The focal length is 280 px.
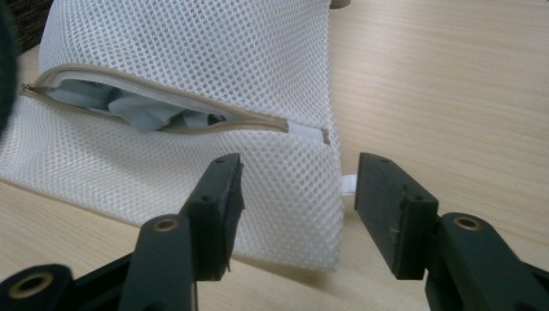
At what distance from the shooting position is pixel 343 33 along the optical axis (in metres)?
0.301

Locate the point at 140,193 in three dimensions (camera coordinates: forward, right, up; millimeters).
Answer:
(187, -89, -26)

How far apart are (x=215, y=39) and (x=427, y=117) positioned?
0.173 metres

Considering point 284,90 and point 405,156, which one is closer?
point 284,90

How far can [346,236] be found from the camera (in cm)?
17.0

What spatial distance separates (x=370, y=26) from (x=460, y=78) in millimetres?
110

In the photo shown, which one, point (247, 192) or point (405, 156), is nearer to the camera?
point (247, 192)

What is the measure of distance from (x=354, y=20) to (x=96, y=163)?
293mm

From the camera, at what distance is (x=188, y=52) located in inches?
5.96

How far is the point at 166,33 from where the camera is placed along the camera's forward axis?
156 millimetres

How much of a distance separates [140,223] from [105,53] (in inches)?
4.04

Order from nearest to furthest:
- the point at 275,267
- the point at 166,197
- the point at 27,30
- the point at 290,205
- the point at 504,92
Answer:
the point at 290,205
the point at 275,267
the point at 166,197
the point at 504,92
the point at 27,30

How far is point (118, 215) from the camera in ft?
0.593

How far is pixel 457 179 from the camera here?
18.9 centimetres

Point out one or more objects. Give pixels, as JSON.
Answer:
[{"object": "zipper", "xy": [197, 131]}]

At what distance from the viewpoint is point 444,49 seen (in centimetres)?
27.5

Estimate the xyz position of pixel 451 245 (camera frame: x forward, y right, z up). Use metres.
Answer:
(0.062, 0.039, -0.020)

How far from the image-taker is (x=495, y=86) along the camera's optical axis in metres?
0.240
